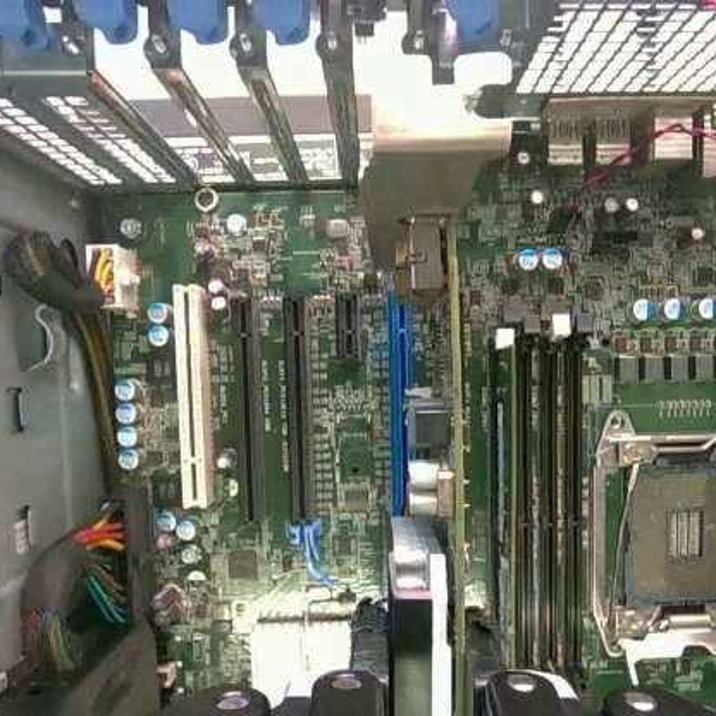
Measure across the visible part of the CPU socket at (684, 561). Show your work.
Physical span ≈ 8.6 cm
Opposite edges: (679, 435), (689, 646)
Span in the image = sqrt((689 - 679)^2 + (646 - 435)^2) = 211 px
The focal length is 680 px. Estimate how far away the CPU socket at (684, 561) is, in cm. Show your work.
Distance = focal length * physical span / span in the image = 680 * 8.6 / 211 = 27.7 cm
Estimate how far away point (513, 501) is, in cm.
27.2
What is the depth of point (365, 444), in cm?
27.5
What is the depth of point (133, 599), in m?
0.25
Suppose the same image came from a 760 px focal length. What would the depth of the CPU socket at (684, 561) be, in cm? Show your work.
Distance = focal length * physical span / span in the image = 760 * 8.6 / 211 = 31.0 cm
